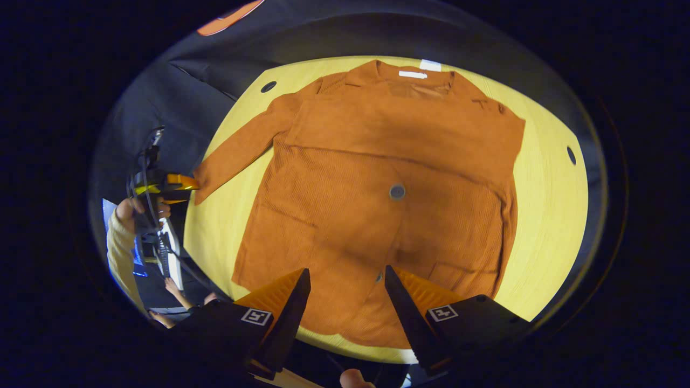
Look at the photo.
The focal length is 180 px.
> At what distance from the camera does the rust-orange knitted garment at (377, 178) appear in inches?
9.0 inches
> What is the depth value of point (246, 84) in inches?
18.9 inches
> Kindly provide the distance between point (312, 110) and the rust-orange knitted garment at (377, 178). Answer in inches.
7.6 inches
